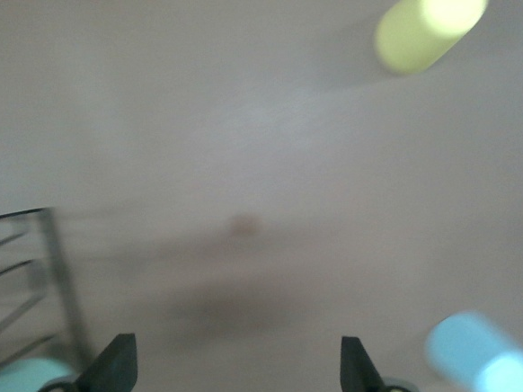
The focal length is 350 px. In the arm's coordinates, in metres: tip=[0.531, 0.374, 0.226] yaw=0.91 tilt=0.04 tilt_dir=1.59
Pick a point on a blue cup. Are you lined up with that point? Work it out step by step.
Blue cup: at (482, 360)
Spot straight below the gripper: (246, 252)
Error right in the picture ≈ 0.236 m
Error up in the picture ≈ -0.103 m
Picture right, in the arm's axes = (cos(yaw), sin(yaw)) = (cos(0.91), sin(0.91)) = (0.614, 0.790)
Picture up, in the arm's axes = (-sin(yaw), cos(yaw)) = (-0.790, 0.614)
Move = error right × picture right + error up × picture up = 0.236 × (0.614, 0.790) + (-0.103) × (-0.790, 0.614) = (0.226, 0.123) m
New position = tip + move = (0.531, 0.374) + (0.226, 0.123) = (0.757, 0.497) m
Length of the move = √(0.226² + 0.123²) = 0.257 m
Lined up (within 0.02 m)? 0.257 ≥ 0.02, so no
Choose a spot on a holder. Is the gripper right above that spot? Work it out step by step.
Holder: at (29, 279)
Spot straight below the gripper: (246, 252)
Error right in the picture ≈ -0.242 m
Error up in the picture ≈ -0.025 m
Picture right, in the arm's axes = (cos(yaw), sin(yaw)) = (cos(0.91), sin(0.91)) = (0.614, 0.790)
Picture up, in the arm's axes = (-sin(yaw), cos(yaw)) = (-0.790, 0.614)
Move = error right × picture right + error up × picture up = -0.242 × (0.614, 0.790) + (-0.025) × (-0.790, 0.614) = (-0.129, -0.207) m
New position = tip + move = (0.531, 0.374) + (-0.129, -0.207) = (0.402, 0.167) m
Length of the move = √((-0.129)² + (-0.207)²) = 0.244 m
Lined up (within 0.02 m)? 0.244 ≥ 0.02, so no
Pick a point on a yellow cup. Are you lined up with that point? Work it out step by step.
Yellow cup: at (424, 31)
Spot straight below the gripper: (246, 252)
Error right in the picture ≈ 0.164 m
Error up in the picture ≈ 0.208 m
Picture right, in the arm's axes = (cos(yaw), sin(yaw)) = (cos(0.91), sin(0.91)) = (0.614, 0.790)
Picture up, in the arm's axes = (-sin(yaw), cos(yaw)) = (-0.790, 0.614)
Move = error right × picture right + error up × picture up = 0.164 × (0.614, 0.790) + 0.208 × (-0.790, 0.614) = (-0.064, 0.257) m
New position = tip + move = (0.531, 0.374) + (-0.064, 0.257) = (0.467, 0.631) m
Length of the move = √((-0.064)² + 0.257²) = 0.265 m
Lined up (within 0.02 m)? 0.265 ≥ 0.02, so no
